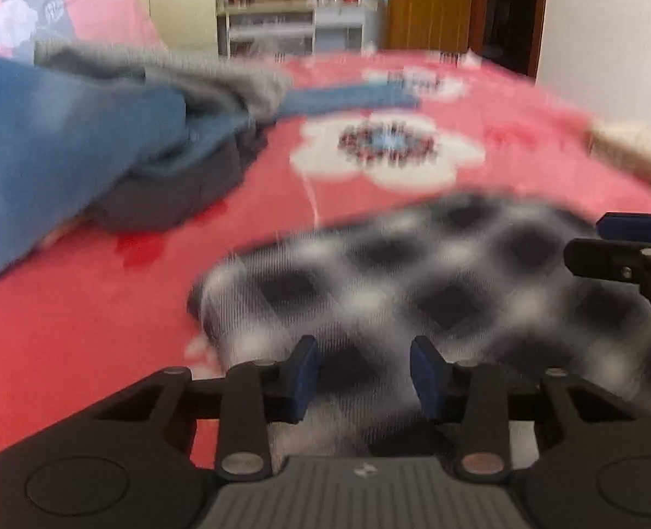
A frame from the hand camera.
Guess how far the checked shirt @ column 442, row 280 is from the lens. Measure in cm. Round it. approximately 21 centimetres
Not the pixel distance, the real one: how far is the bed @ column 88, row 324 from the checked shirt @ column 442, row 280? Measure in cm. Round it. approximately 22 centimetres
How far back from the lens is pixel column 636, row 262? Measure in cm. Round it. approximately 13 centimetres
Does the bed @ column 88, row 324 appear closer to the camera than pixel column 331, row 204 in this picture? yep
Which is closest to the camera between pixel column 632, row 137 and pixel column 231, row 396? pixel column 231, row 396
From the camera, how far is pixel column 646, row 247? Measure in cm. Round it. approximately 13 centimetres
